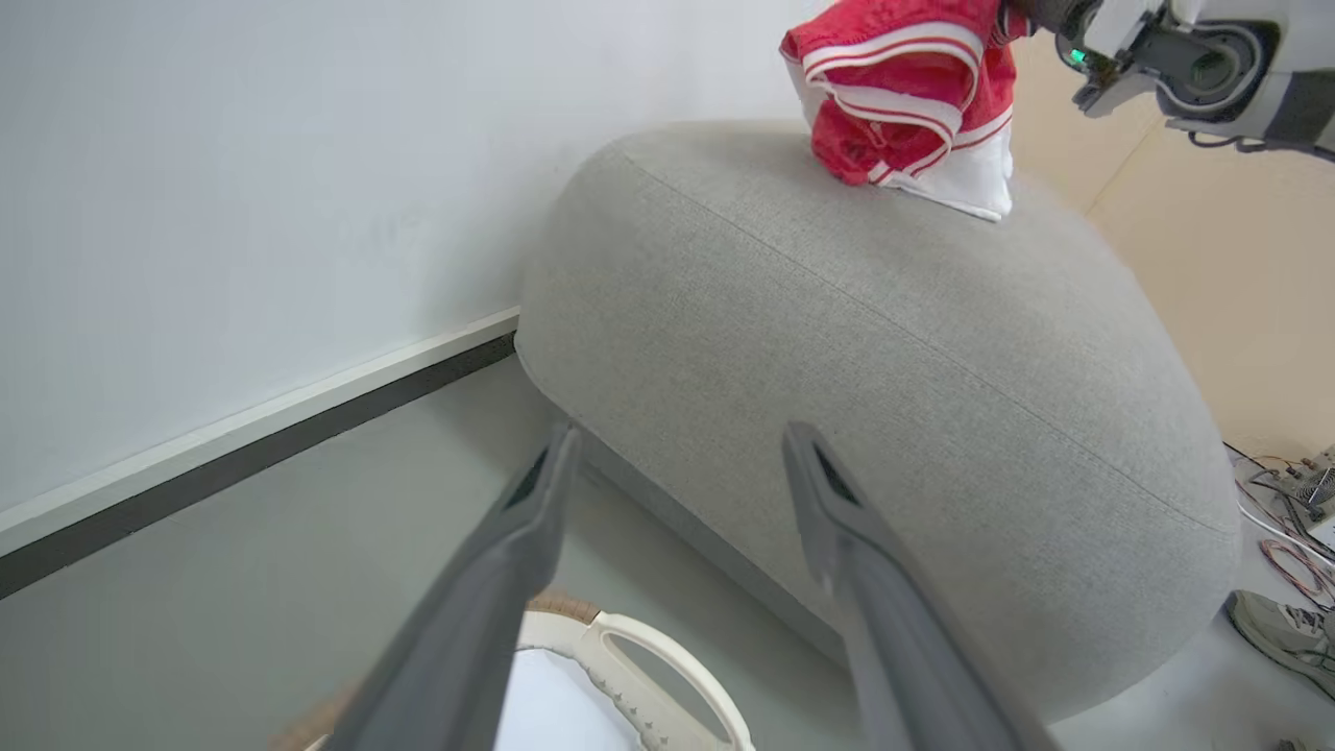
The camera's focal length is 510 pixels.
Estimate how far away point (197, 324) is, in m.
0.34
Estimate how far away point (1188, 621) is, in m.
0.29
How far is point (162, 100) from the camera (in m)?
0.26
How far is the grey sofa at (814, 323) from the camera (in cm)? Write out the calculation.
True span ≈ 52.8 cm
Edges: (601, 150), (1196, 633)
Apparent span = √((1196 - 601)² + (633 - 150)²) = 766 px
Distance = focal length × true span / apparent span = 510 × 52.8 / 766 = 35.2 cm
